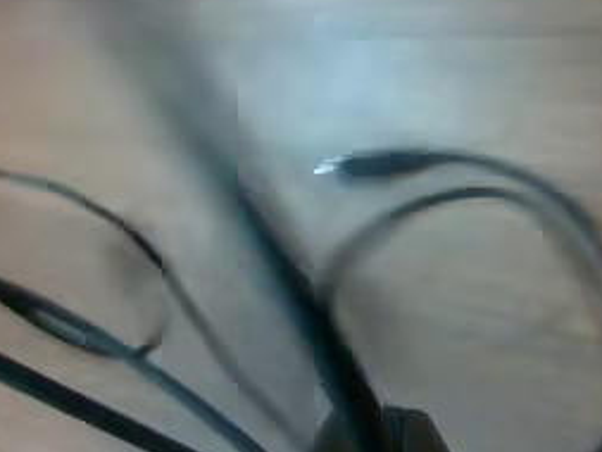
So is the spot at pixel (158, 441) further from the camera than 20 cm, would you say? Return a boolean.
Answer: True
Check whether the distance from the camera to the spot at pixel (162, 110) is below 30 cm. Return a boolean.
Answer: False
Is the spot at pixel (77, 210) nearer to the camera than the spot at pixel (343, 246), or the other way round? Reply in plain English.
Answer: Going with the spot at pixel (343, 246).
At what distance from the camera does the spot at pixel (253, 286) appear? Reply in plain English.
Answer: Roughly 39.1 cm from the viewpoint.
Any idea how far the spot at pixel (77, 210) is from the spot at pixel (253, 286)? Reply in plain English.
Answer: It's about 14.6 cm.
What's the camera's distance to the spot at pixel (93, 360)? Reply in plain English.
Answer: That's 45.9 cm.
